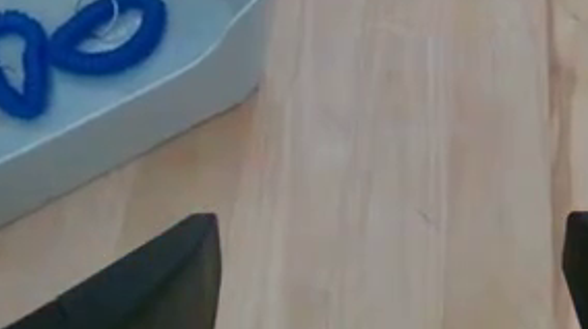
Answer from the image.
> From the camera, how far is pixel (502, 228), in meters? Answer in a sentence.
The z-distance from the camera to pixel (502, 228) is 0.295 m.
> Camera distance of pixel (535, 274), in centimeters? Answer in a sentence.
Looking through the camera, pixel (535, 274) is about 28.7 cm away.
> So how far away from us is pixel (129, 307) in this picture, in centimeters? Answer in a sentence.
The range from the camera to pixel (129, 307) is 7.6 cm.
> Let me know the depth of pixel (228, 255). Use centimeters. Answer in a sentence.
Pixel (228, 255) appears at a camera distance of 29.4 cm.
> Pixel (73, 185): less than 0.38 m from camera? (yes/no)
Yes.
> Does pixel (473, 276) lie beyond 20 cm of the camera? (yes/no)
Yes.
